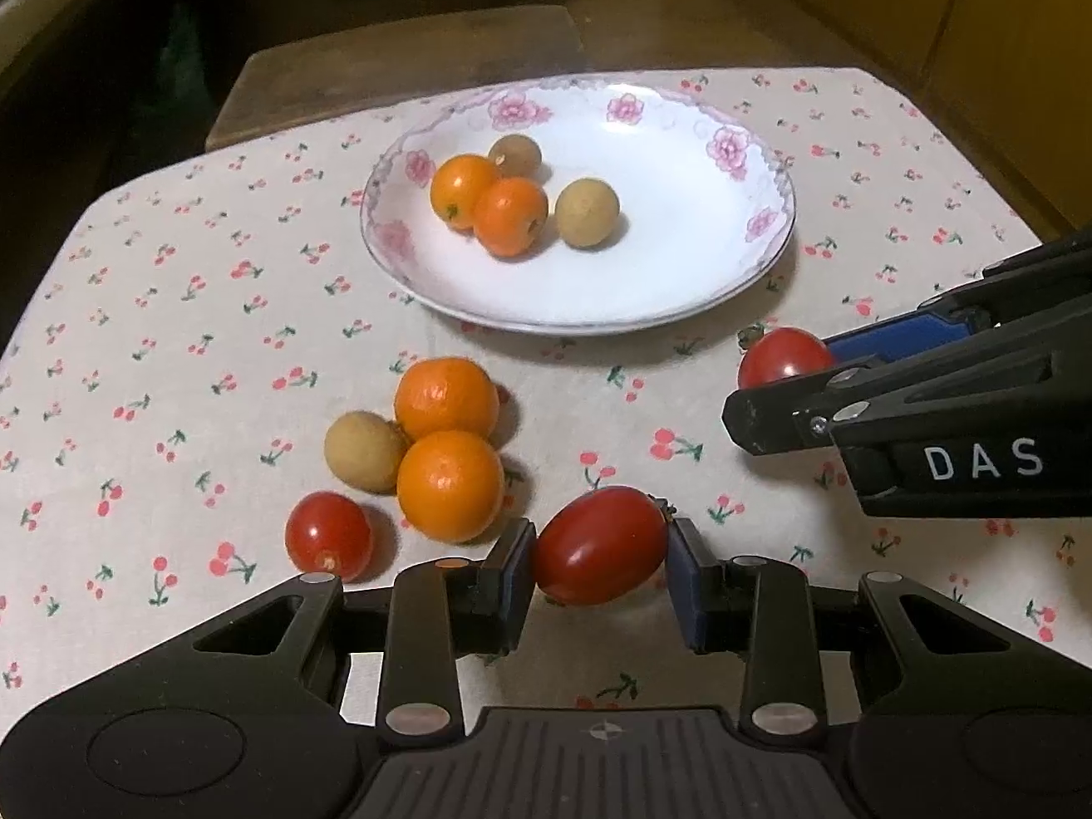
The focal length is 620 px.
(1) If one sentence says the small tan fruit seen at <364, 444> is not left of centre and another says the small tan fruit seen at <364, 444> is not right of centre, which sentence is correct, the second or the first?
Solution: the second
(2) Which way should the camera pan to bring the small tan fruit seen at <364, 444> to the centre of the view, right or left?
Solution: left
